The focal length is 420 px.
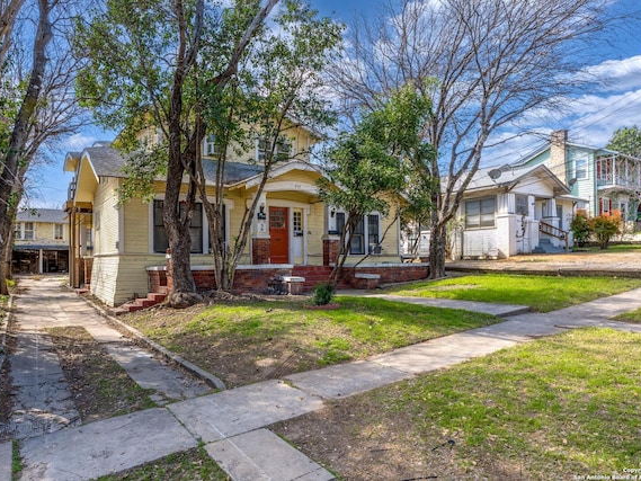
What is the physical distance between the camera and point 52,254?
123 feet

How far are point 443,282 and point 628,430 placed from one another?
37.9 feet

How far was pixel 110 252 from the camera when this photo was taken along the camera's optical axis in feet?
43.3

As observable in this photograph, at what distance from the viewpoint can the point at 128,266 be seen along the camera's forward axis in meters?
12.3

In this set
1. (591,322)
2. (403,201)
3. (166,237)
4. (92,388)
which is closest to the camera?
(92,388)

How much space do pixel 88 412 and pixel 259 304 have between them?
5.35 metres

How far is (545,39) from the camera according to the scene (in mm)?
14203

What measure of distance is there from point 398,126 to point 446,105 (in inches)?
338

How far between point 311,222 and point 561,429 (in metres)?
13.0

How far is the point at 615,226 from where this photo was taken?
73.1ft

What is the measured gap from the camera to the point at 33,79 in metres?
6.81

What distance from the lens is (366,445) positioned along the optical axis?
3.40m

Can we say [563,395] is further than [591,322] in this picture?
No

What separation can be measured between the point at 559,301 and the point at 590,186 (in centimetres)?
2498

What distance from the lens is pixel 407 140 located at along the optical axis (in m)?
8.75

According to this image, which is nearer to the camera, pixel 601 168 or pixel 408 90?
pixel 408 90

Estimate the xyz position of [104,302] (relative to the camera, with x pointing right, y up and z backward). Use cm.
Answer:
(-709, -203, -1344)

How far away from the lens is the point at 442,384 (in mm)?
4528

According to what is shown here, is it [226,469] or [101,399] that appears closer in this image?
[226,469]

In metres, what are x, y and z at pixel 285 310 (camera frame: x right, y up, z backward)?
(-0.74, -1.47, -8.72)

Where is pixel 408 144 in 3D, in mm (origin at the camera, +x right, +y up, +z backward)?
(1840, 2012, -8793)

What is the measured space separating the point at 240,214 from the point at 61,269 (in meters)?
32.1

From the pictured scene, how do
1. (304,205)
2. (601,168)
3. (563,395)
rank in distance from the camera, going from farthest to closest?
(601,168)
(304,205)
(563,395)
